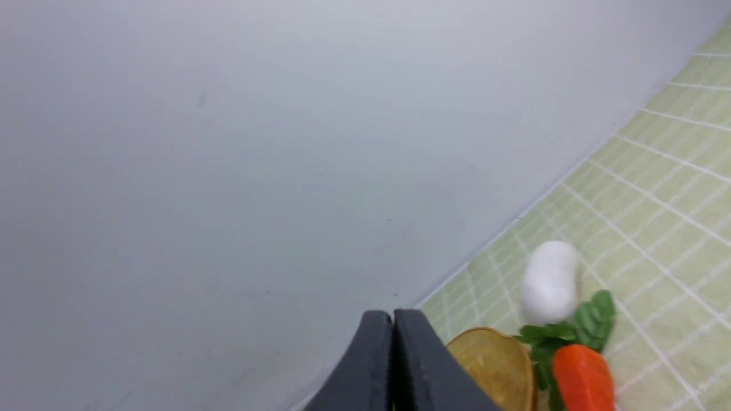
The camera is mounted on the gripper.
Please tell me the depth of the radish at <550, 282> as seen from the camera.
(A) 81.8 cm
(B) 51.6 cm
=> B
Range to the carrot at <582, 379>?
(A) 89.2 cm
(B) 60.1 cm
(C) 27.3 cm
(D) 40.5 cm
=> D
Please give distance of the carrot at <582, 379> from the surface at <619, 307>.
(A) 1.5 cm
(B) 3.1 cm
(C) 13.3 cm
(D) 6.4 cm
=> C
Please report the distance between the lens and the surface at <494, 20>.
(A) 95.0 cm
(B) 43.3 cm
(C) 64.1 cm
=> C
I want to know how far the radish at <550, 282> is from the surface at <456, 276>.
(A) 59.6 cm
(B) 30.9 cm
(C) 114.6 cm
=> B
